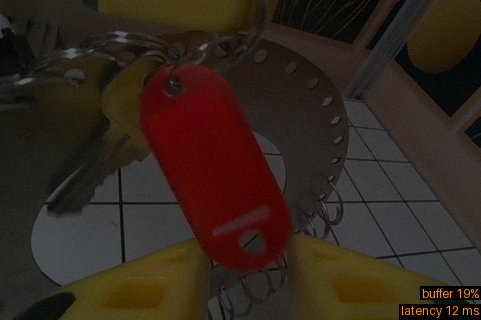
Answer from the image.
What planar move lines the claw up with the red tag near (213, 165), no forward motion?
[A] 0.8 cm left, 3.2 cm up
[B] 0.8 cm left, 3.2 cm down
A
